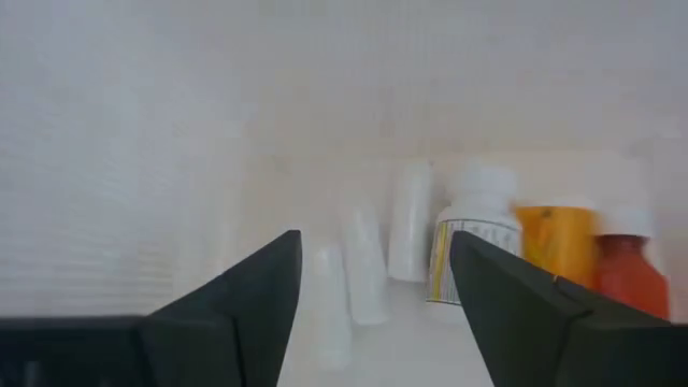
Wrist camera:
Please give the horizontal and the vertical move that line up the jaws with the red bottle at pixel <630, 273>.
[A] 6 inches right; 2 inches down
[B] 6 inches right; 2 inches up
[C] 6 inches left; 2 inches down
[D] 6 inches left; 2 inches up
A
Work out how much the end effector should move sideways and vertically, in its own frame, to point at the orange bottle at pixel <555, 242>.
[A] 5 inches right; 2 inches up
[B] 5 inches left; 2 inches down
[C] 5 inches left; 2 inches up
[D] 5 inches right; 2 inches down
D
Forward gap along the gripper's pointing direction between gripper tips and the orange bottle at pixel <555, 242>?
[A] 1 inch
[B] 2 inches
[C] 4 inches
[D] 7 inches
C
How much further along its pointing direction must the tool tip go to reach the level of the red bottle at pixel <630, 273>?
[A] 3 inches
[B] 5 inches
A
